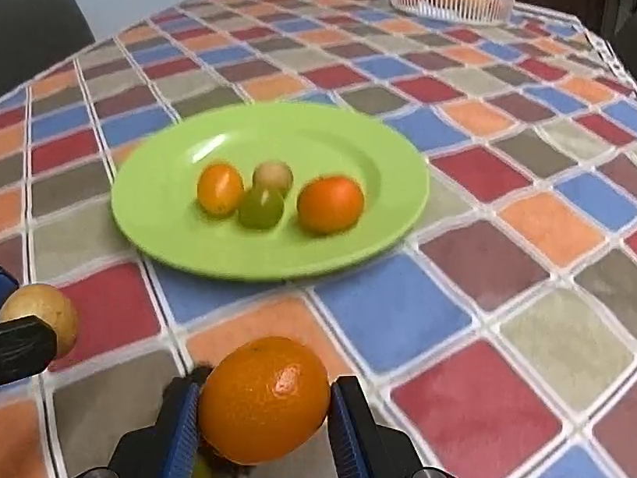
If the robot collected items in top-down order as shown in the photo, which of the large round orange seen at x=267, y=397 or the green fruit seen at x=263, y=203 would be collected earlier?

the green fruit

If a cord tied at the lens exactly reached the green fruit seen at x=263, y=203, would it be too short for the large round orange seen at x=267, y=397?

no

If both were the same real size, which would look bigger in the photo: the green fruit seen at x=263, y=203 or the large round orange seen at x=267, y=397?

the large round orange

